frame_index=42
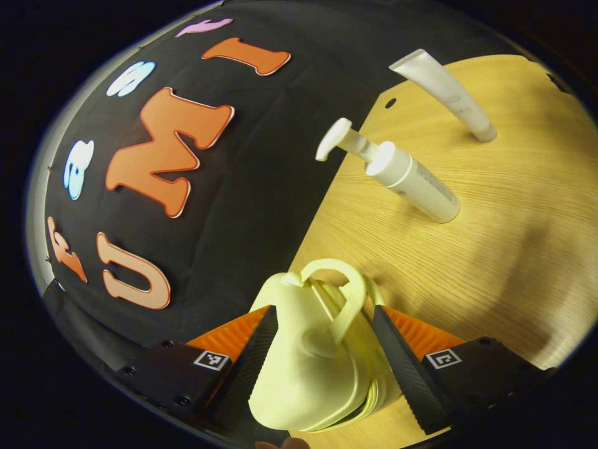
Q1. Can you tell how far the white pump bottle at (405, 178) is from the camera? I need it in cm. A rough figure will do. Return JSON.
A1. {"result_cm": 18}

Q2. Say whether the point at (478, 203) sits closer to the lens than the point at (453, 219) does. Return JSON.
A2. {"result": true}

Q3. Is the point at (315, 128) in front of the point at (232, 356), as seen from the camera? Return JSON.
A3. {"result": false}

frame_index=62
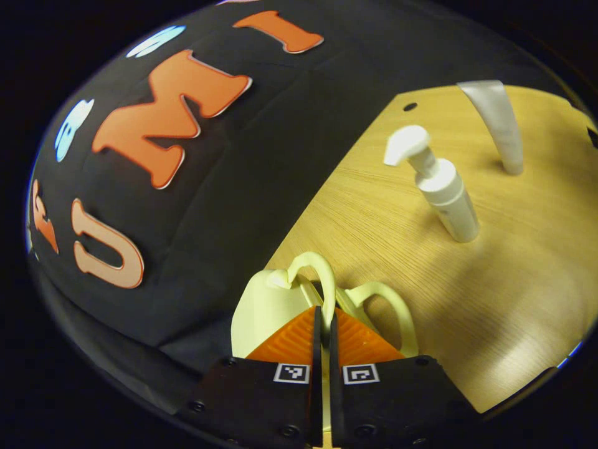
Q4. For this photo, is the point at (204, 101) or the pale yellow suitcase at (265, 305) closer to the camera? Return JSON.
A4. {"result": "pale yellow suitcase at (265, 305)"}

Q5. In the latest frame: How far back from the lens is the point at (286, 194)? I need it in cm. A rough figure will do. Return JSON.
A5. {"result_cm": 60}

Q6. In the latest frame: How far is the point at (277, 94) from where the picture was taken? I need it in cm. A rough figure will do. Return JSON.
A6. {"result_cm": 40}

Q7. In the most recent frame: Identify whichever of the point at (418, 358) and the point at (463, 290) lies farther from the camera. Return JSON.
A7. {"result": "point at (463, 290)"}

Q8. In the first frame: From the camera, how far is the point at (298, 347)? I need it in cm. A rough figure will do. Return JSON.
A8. {"result_cm": 16}

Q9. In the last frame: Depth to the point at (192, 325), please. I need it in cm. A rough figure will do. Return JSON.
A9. {"result_cm": 64}

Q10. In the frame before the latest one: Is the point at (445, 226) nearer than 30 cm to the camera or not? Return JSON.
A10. {"result": true}

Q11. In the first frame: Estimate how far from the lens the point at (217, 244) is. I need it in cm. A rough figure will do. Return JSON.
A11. {"result_cm": 59}

